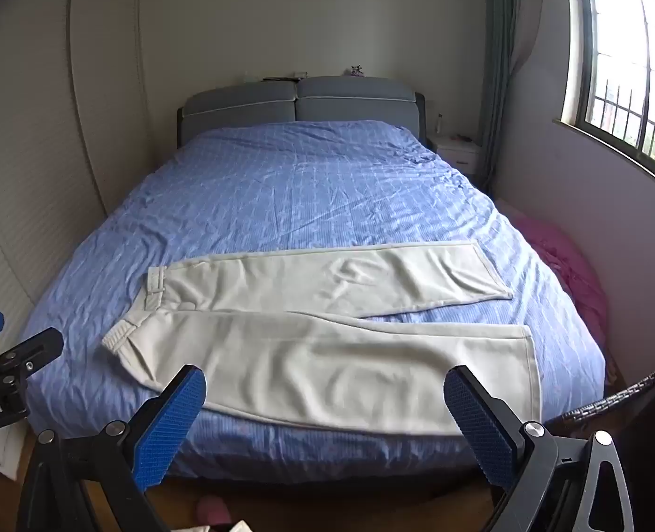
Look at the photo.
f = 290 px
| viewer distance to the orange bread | not visible |
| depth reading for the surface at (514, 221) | 1585 millimeters |
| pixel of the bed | (302, 183) |
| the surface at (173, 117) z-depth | 2041 millimeters |
